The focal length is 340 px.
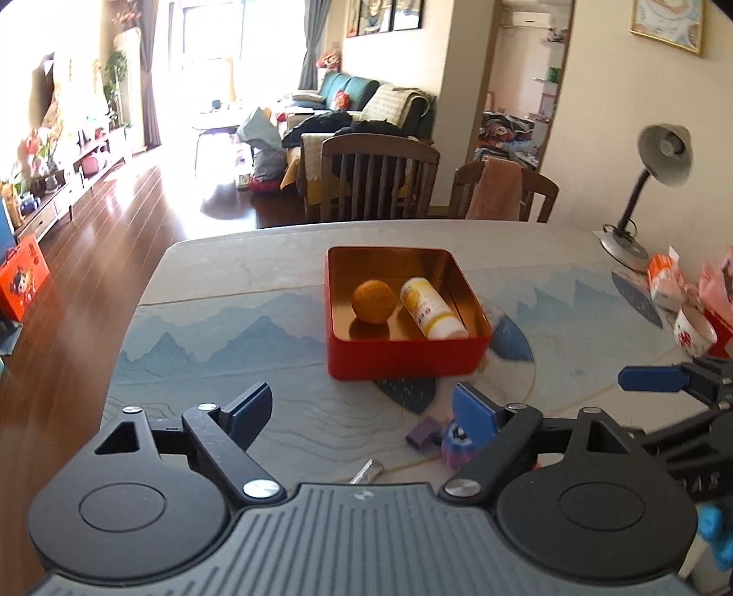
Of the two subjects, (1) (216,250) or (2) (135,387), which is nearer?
(2) (135,387)

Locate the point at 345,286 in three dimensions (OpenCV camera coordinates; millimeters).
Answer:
(-25, -28, 493)

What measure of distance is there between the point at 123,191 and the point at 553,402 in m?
3.570

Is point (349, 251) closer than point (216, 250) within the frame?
Yes

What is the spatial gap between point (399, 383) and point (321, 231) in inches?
13.78

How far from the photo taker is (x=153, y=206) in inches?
92.39

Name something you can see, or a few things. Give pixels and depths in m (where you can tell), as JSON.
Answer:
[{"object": "desk", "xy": [220, 330], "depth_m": 0.414}, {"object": "orange-and-white packet", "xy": [662, 275]}, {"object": "grey gooseneck lamp", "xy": [667, 158]}]

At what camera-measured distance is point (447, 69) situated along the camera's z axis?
1.713 m

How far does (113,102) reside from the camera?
269.3 centimetres

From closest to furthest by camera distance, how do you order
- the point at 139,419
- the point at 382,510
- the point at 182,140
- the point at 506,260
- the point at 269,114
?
the point at 382,510 < the point at 139,419 < the point at 506,260 < the point at 269,114 < the point at 182,140

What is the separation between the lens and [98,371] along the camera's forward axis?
1.163m

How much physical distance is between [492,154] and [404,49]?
144.0 centimetres

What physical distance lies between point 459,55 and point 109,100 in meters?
3.782

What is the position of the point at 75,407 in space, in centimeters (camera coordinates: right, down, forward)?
(-119.4, 42.5, 100.3)

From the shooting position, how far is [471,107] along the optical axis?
6.296ft

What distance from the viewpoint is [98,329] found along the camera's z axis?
4.389 ft

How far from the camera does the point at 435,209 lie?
2402mm

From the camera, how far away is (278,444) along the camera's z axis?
30.9cm
